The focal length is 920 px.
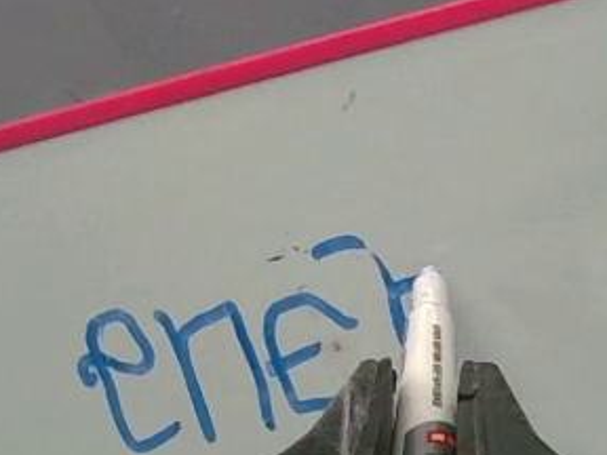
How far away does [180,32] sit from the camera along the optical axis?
25.31 inches

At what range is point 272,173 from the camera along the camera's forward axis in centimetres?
22.0

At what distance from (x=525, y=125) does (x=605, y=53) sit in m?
0.024

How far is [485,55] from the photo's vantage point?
204 millimetres

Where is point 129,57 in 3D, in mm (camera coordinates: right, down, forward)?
(-116, -117, 674)

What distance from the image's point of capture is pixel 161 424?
0.775ft

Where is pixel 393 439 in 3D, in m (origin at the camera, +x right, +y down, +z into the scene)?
(0.013, 0.031, 0.131)

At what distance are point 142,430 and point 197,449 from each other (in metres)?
0.015

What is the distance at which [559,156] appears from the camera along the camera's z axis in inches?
7.93

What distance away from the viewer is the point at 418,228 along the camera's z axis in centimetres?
21.2

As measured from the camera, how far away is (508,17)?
0.202m

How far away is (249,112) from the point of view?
0.219 meters

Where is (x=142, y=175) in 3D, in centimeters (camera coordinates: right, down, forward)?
(-3.7, -1.2, 22.8)

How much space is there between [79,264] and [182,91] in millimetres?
50

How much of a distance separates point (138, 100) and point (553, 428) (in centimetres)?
12.5

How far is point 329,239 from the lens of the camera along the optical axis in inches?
8.59
